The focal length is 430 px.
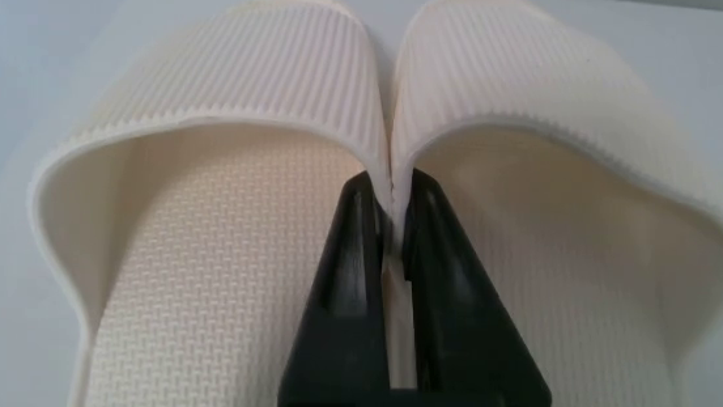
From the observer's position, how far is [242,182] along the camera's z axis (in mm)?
213

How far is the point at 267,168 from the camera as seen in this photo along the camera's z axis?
21.3cm

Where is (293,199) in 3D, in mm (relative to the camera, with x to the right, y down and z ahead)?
(-34, -2, 211)

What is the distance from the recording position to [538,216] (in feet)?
0.602

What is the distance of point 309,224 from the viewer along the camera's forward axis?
0.207 meters

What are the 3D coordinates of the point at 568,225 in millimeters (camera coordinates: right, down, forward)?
(88, 10, 183)

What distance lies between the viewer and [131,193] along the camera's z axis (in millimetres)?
205

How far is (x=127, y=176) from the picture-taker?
0.201m

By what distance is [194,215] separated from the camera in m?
0.208

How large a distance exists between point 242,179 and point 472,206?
0.112 m

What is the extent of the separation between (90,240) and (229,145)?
7.5 centimetres

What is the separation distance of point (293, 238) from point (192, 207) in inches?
2.08

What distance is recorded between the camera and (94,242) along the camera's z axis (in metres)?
0.191

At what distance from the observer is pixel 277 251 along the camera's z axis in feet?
0.660

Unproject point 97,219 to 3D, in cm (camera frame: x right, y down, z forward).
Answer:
(-11.9, 0.7, 19.2)

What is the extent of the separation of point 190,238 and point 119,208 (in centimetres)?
3.6
